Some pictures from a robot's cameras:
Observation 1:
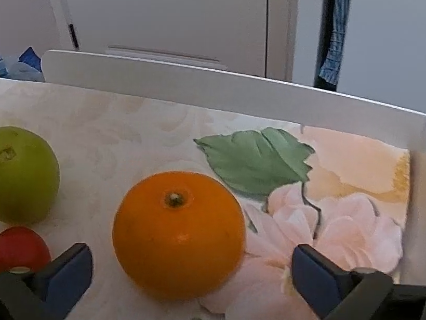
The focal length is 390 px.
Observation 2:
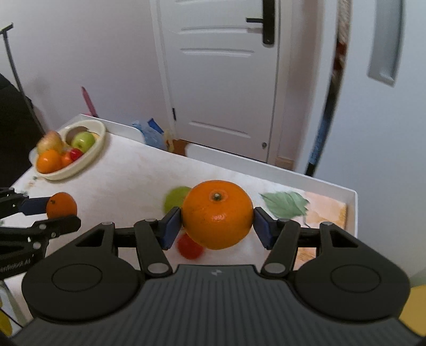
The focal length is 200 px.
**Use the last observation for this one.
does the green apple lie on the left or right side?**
left

